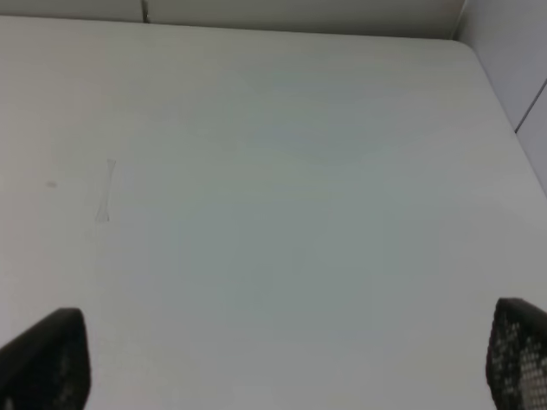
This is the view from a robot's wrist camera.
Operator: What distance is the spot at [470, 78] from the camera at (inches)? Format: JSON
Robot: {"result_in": 25.9}
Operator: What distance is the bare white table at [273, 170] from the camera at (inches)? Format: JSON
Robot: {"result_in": 20.5}
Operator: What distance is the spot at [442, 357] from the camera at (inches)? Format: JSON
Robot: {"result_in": 16.0}
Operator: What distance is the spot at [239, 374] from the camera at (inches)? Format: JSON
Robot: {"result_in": 15.0}
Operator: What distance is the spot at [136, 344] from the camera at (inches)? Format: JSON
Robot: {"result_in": 15.4}
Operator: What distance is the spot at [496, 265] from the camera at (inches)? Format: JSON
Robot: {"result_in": 18.5}
